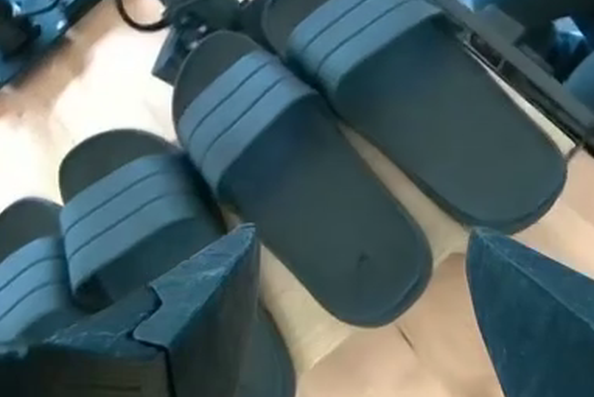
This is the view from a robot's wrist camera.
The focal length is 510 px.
Are my finger tips less than 28 centimeters off from the black slides at (330, 186)?
[A] Yes
[B] No
A

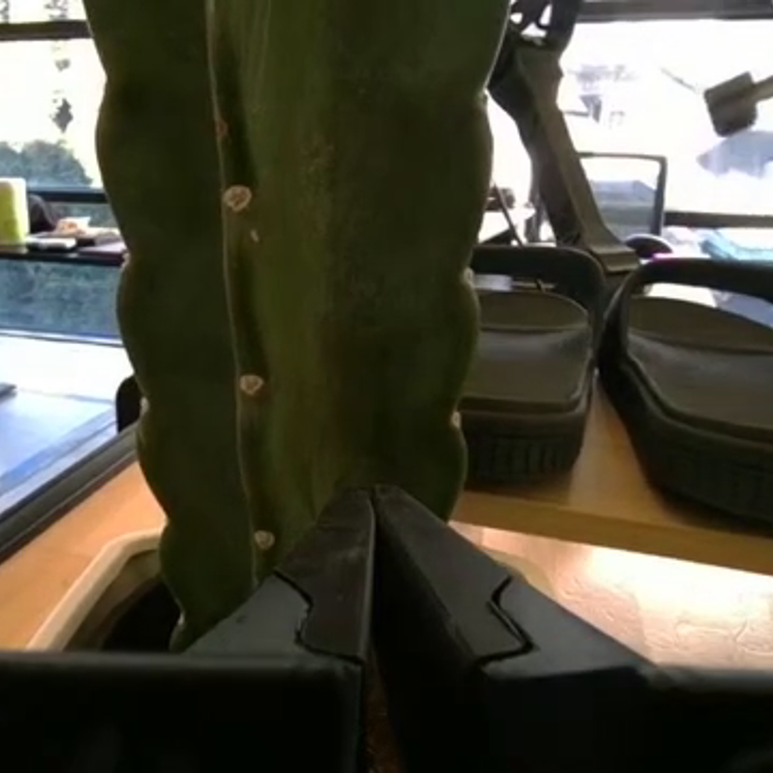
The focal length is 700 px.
Are my finger tips less than 5 centimeters off from the cactus at (305, 282)?
[A] Yes
[B] No
A

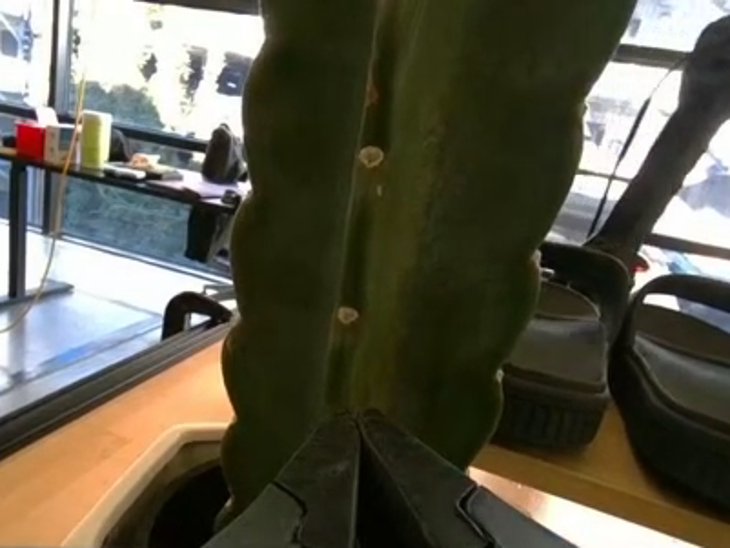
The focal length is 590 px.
Are my finger tips less than 7.6 centimeters off from the cactus at (405, 201)?
[A] No
[B] Yes
B

